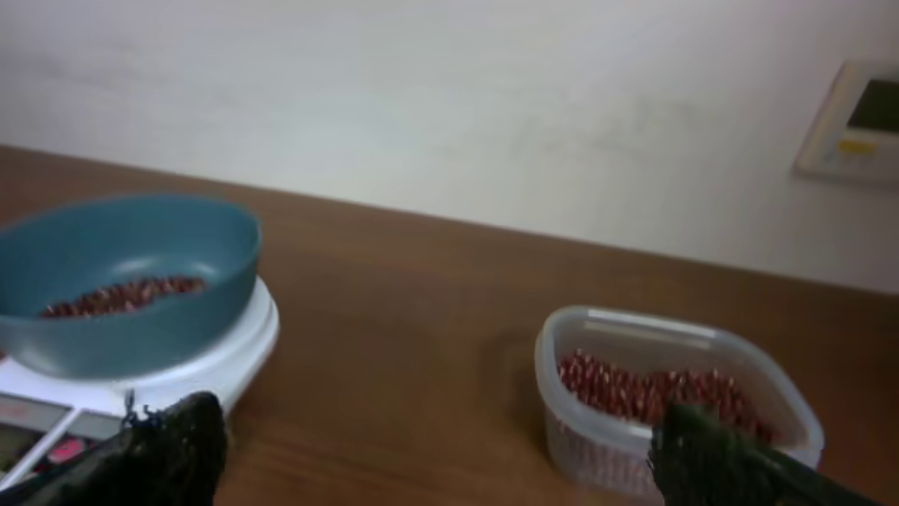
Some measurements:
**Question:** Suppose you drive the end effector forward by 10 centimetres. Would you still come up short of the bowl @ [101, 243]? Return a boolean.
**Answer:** True

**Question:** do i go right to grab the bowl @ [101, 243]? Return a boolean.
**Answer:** False

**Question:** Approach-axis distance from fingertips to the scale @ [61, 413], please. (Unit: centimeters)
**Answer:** 13.3 centimetres or so.

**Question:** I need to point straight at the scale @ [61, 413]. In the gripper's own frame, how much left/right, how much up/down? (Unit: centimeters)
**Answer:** Shift 23.1 centimetres to the left and 12.9 centimetres down.

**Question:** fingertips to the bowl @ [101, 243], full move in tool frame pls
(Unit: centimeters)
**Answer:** The fingertips will meet the bowl @ [101, 243] after a gripper-frame move of 26.8 centimetres to the left, 6.8 centimetres down and 24.7 centimetres forward.

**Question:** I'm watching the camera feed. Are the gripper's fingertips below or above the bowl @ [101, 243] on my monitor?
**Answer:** In the photo, the gripper's fingertips are below the bowl @ [101, 243].

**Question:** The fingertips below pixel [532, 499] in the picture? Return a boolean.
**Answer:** False.

